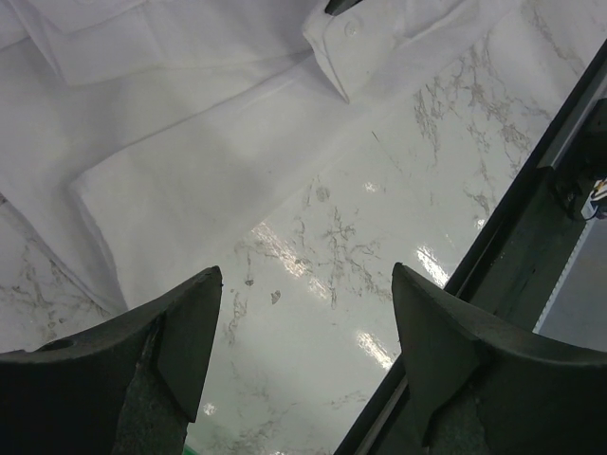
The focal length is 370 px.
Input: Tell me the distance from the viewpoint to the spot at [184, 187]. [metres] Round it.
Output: 0.26 metres
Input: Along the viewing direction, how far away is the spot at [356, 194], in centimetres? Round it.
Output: 33 centimetres
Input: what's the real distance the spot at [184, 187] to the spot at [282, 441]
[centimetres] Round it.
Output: 21 centimetres
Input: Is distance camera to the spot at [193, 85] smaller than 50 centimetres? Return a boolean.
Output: true
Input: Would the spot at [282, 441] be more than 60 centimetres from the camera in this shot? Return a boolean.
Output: false
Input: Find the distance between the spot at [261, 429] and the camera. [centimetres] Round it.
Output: 29 centimetres
